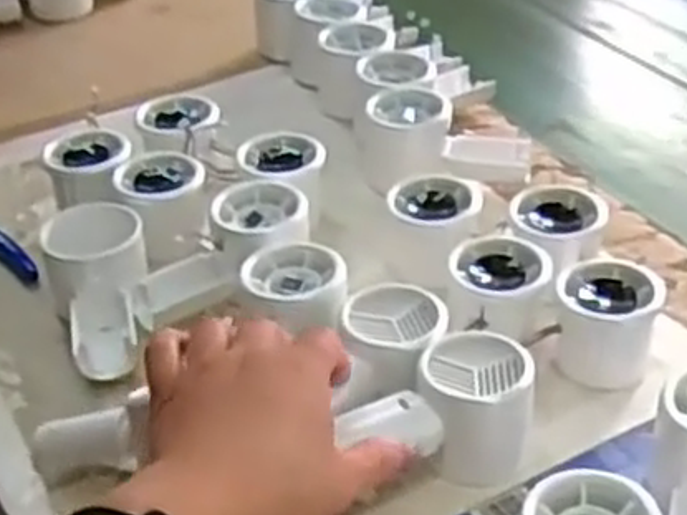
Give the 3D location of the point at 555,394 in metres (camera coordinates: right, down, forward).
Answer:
(0.116, 0.076, 0.624)

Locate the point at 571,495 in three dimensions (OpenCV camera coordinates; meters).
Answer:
(0.099, 0.103, 0.492)

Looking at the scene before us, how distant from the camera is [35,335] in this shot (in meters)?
0.68

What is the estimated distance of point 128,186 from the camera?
28.74 inches

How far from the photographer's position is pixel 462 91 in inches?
34.45

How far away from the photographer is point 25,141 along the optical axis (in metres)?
0.87

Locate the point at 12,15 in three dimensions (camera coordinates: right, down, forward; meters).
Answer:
(-0.301, -0.220, 1.045)

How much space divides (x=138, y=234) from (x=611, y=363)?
285 millimetres

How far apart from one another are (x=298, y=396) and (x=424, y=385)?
104mm

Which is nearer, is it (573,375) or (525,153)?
(573,375)

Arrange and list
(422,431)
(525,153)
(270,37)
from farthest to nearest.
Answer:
(270,37)
(525,153)
(422,431)

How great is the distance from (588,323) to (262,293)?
179 mm

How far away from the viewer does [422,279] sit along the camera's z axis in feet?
2.33

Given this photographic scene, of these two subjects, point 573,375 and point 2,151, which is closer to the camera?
point 573,375

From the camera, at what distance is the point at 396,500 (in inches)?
21.90

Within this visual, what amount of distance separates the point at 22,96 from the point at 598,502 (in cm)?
68.5

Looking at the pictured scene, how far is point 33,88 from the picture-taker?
39.63 inches

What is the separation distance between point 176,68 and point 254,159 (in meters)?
0.34

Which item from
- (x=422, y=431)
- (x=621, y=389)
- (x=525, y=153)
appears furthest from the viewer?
(x=525, y=153)

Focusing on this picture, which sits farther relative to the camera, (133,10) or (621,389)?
(133,10)

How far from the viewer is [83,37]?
1067 millimetres

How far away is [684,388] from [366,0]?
496mm

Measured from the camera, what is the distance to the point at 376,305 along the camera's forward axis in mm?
609
